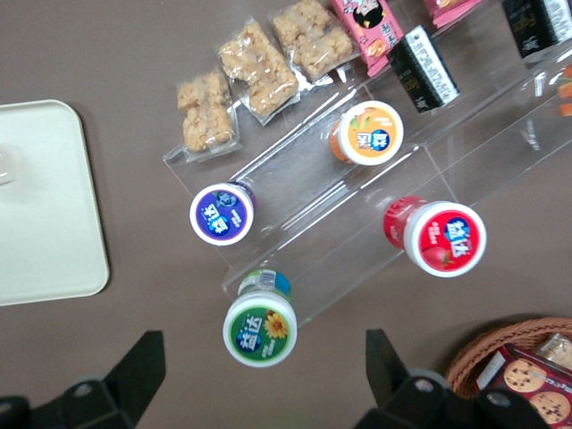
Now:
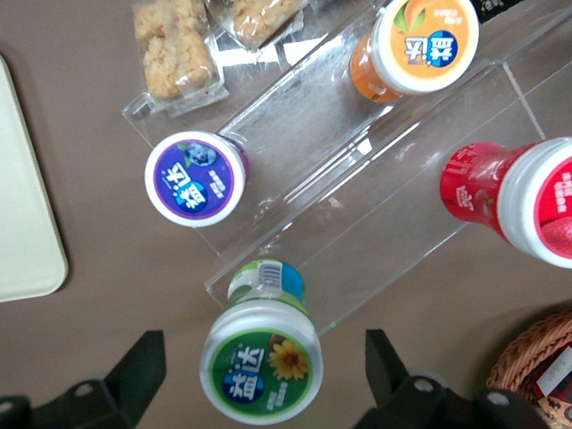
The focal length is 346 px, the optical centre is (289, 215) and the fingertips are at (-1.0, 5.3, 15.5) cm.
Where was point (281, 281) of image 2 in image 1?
[275, 282]
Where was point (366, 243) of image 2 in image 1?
[335, 261]
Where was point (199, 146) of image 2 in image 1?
[226, 193]
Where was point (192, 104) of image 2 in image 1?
[215, 154]
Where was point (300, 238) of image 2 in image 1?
[289, 256]
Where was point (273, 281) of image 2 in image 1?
[269, 281]
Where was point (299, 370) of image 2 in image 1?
[282, 332]
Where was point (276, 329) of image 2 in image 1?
[270, 306]
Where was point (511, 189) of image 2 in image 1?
[409, 229]
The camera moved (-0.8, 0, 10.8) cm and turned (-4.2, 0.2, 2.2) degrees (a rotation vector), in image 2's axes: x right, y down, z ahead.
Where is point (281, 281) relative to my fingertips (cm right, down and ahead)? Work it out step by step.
Match in image 1: (275, 282)
Lens distortion: small
Without the rotation = (275, 282) rotated by (4.2, -0.2, -2.2) degrees = (276, 257)
Parallax in y = 257 - 281 = -24 px
Pixels from centre = 257 - 215 = 42 px
Depth = (focal length × move down - pixels from centre × move ahead) / parallax = (346 × 0 - 42 × 10.8) / (-24) = (0 - 453.6) / (-24) = -453.6 / (-24) = 18.9 cm
Right of the camera = (x - centre x) × depth / focal length = (281 - 289) × 18.9 / 346 = -0.4 cm
Down from the camera = (y - centre y) × depth / focal length = (281 - 215) × 18.9 / 346 = 3.6 cm
From the fingertips = (right, down, depth) - fingertips = (-0.4, 3.6, 18.9) - (-1.0, 5.3, 15.5) = (0.6, -1.7, 3.4) cm
Between the fingers? no
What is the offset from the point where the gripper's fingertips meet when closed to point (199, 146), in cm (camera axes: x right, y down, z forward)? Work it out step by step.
Match in image 1: (226, 193)
Lens distortion: small
Without the rotation = (226, 193) rotated by (4.2, -0.2, -2.2) degrees = (223, 170)
Parallax in x = 223 - 199 = 24 px
Pixels from centre = 223 - 289 = -66 px
Depth = (focal length × move right - pixels from centre × move ahead) / parallax = (346 × (-0.8) - (-66) × 10.8) / 24 = (-276.8 - (-712.8)) / 24 = 436 / 24 = 18.2 cm
Right of the camera = (x - centre x) × depth / focal length = (199 - 289) × 18.2 / 346 = -4.7 cm
Down from the camera = (y - centre y) × depth / focal length = (146 - 215) × 18.2 / 346 = -3.6 cm
From the fingertips = (right, down, depth) - fingertips = (-4.7, -3.6, 18.2) - (-1.0, 5.3, 15.5) = (-3.7, -8.9, 2.7) cm
Between the fingers? no
